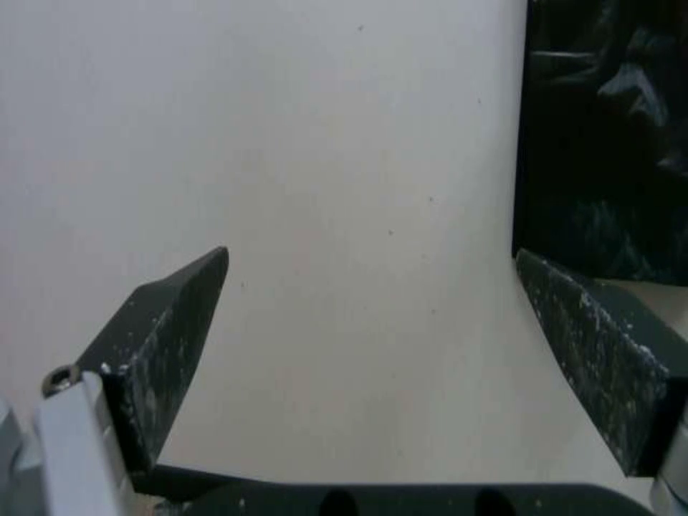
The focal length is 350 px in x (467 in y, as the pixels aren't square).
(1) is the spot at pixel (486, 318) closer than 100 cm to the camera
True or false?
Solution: true
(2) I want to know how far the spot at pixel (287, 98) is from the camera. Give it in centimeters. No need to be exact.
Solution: 60
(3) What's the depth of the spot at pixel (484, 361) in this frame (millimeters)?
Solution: 616
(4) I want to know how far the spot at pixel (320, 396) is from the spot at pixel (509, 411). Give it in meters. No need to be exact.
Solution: 0.35
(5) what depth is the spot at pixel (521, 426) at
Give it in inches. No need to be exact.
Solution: 25
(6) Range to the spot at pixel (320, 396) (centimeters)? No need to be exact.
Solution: 69
